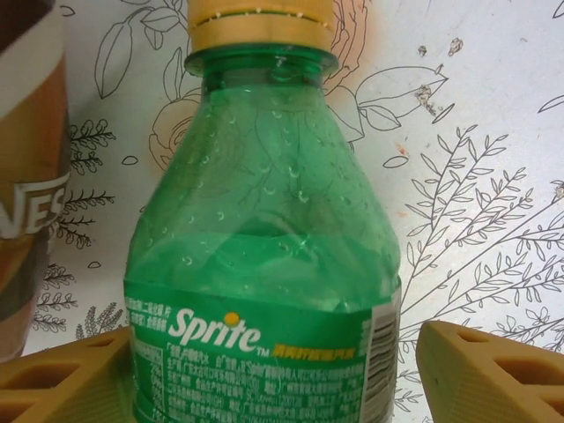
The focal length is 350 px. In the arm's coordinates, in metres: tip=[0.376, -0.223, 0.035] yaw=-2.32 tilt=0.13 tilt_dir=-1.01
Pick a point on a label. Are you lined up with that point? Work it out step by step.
Label: at (256, 353)
Going straight down, the gripper lands at: (282, 291)
Gap right in the picture ≈ -0.005 m
Gap up in the picture ≈ 0.021 m, after correcting for the viewing angle (in raw pixels, the point is below the landing spot)
Picture right, in the arm's axes = (cos(yaw), sin(yaw)) = (cos(-2.32), sin(-2.32)) = (-0.681, -0.732)
Picture up, in the arm's axes = (-sin(yaw), cos(yaw)) = (0.732, -0.681)
Move = gap right * picture right + gap up * picture up = -0.005 * (-0.681, -0.732) + 0.021 * (0.732, -0.681) = (0.019, -0.011) m
Target = tip + move = (0.376, -0.223) + (0.019, -0.011) = (0.395, -0.234) m
Distance to move = sqrt(0.019^2 + (-0.011)^2) = 0.022 m
Lined up (within 0.02 m)? 0.022 >= 0.02, so no
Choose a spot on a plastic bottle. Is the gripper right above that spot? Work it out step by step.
Plastic bottle: at (265, 221)
Going straight down, the gripper lands at: (282, 291)
Gap right in the picture ≈ -0.003 m
Gap up in the picture ≈ 0.041 m
Picture right, in the arm's axes = (cos(yaw), sin(yaw)) = (cos(-2.32), sin(-2.32)) = (-0.681, -0.732)
Picture up, in the arm's axes = (-sin(yaw), cos(yaw)) = (0.732, -0.681)
Move = gap right * picture right + gap up * picture up = -0.003 * (-0.681, -0.732) + 0.041 * (0.732, -0.681) = (0.032, -0.026) m
Target = tip + move = (0.376, -0.223) + (0.032, -0.026) = (0.408, -0.249) m
Distance to move = sqrt(0.032^2 + (-0.026)^2) = 0.041 m
Lined up (within 0.02 m)? 0.041 >= 0.02, so no
